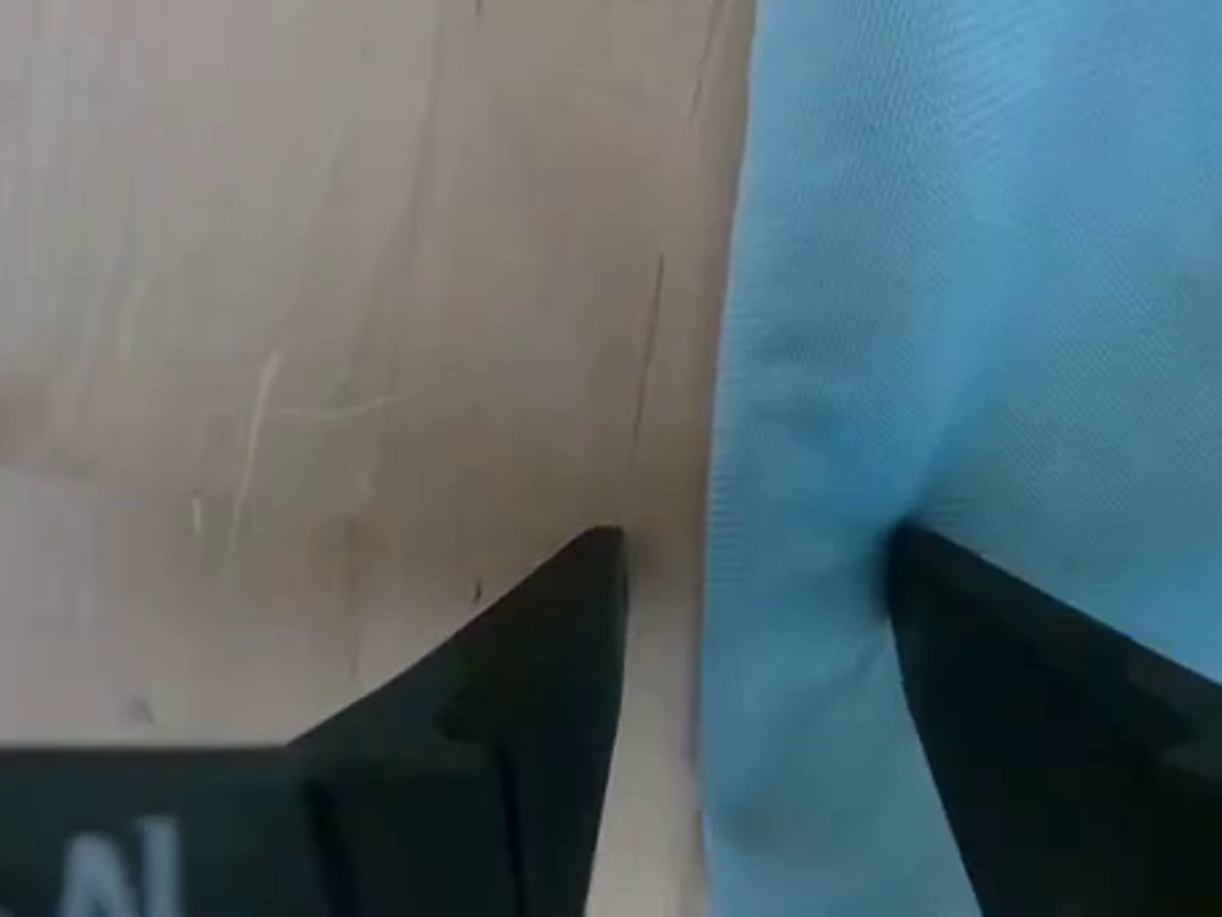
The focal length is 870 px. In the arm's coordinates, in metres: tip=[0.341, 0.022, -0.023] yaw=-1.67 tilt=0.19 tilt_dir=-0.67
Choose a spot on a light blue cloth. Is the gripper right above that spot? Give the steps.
Light blue cloth: at (1121, 317)
Where the gripper would land: (740, 584)
Gap right in the image ≈ 0.040 m
Gap up in the image ≈ 0.033 m
Image right, in the arm's axes = (cos(yaw), sin(yaw)) = (cos(-1.67), sin(-1.67)) = (-0.099, -0.995)
Image up, in the arm's axes = (-sin(yaw), cos(yaw)) = (0.995, -0.099)
Move = gap right × image right + gap up × image up = 0.040 × (-0.099, -0.995) + 0.033 × (0.995, -0.099) = (0.029, -0.043) m
New position = tip + move = (0.341, 0.022) + (0.029, -0.043) = (0.370, -0.021) m
Distance to move = √(0.029² + (-0.043)²) = 0.052 m
Lined up (within 0.02 m)? 0.052 ≥ 0.02, so no
